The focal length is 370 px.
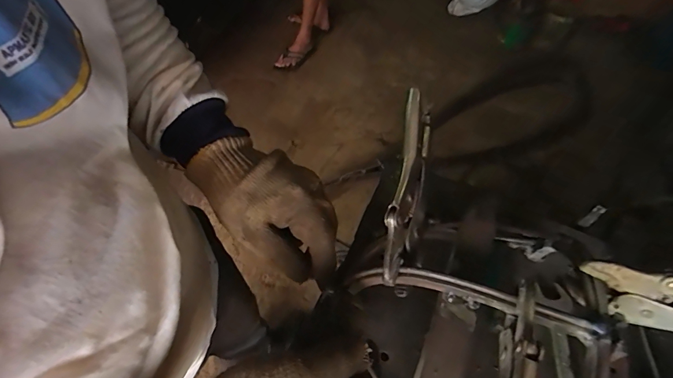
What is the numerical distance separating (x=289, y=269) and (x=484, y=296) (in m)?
0.160

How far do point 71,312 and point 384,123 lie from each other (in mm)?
1454

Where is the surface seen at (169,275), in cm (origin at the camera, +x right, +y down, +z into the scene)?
(-11.2, 5.8, 25.1)

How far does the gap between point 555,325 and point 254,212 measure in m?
0.232

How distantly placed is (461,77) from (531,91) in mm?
330

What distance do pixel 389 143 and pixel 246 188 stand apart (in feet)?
4.052

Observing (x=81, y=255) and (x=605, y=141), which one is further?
(x=605, y=141)

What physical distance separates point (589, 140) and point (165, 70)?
164.7 cm

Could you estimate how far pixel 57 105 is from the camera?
18.7 centimetres

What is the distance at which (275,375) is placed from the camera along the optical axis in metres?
0.236

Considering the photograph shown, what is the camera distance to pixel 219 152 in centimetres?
31.6

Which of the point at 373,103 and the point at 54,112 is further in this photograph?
the point at 373,103

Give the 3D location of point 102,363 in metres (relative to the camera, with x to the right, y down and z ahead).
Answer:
(-0.132, 0.099, 0.211)

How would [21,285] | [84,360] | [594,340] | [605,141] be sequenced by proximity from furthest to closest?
[605,141]
[594,340]
[84,360]
[21,285]

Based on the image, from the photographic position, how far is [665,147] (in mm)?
1384

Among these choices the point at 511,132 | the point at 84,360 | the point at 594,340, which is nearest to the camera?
the point at 84,360

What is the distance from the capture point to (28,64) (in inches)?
6.51

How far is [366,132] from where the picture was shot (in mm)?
1573

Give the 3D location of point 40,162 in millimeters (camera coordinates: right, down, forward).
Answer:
(-160, -14, 203)

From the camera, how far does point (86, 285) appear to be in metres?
0.210

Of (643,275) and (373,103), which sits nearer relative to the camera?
(643,275)

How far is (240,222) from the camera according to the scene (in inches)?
12.25

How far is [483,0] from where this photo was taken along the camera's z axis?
1799mm
